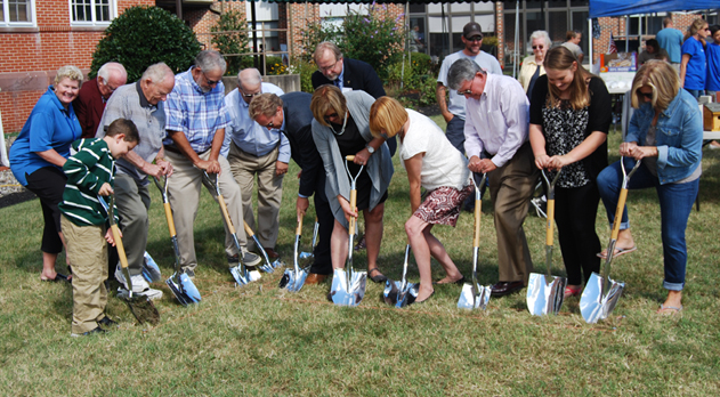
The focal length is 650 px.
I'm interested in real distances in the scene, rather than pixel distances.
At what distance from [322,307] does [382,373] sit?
117cm

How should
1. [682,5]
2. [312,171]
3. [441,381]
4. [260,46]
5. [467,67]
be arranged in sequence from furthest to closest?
1. [260,46]
2. [682,5]
3. [312,171]
4. [467,67]
5. [441,381]

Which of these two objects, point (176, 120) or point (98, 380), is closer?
point (98, 380)

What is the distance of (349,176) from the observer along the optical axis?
4.94 meters

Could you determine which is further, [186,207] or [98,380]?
[186,207]

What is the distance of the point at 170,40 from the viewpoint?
13609mm

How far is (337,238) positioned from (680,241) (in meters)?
2.47

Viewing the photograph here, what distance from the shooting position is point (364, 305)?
4875 millimetres

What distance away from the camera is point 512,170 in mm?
4637

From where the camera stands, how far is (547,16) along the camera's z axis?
2908 centimetres

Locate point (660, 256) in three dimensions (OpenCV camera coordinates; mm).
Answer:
(2647, 508, 5727)

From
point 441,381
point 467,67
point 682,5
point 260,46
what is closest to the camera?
point 441,381

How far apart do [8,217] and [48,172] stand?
3.99 m

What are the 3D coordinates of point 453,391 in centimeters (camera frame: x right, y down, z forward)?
(51, 105, 353)

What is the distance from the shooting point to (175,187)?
220 inches

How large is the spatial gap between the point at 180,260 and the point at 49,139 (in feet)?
4.66

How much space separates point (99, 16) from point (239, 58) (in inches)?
174

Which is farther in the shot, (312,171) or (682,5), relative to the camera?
(682,5)

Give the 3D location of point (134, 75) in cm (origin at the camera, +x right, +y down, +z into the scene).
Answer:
(-462, -251, 1327)

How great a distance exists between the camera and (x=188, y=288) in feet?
16.8

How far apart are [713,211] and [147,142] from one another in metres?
5.81

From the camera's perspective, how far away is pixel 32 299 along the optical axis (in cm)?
542

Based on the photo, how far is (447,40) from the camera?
29.0m
